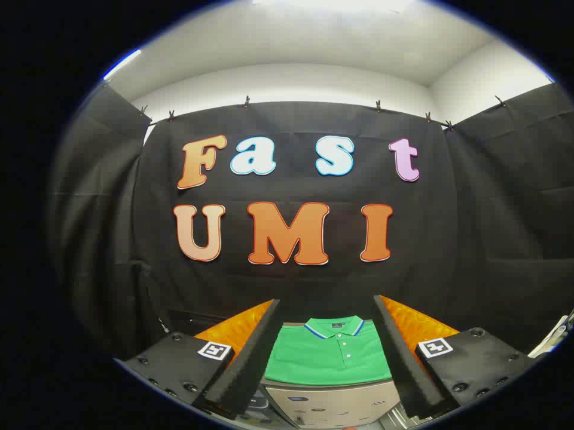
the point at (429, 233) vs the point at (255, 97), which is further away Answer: The point at (255, 97) is further away.
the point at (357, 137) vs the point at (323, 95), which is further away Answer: The point at (323, 95) is further away.
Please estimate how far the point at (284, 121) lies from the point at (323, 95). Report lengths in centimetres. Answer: I get 48.1 cm.
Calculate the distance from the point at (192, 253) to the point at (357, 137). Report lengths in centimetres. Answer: roughly 115.7 cm
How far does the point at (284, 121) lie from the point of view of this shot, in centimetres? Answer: It's 98.6 cm away.
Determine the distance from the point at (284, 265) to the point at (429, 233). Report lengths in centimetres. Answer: Somewhere around 81.9 cm.
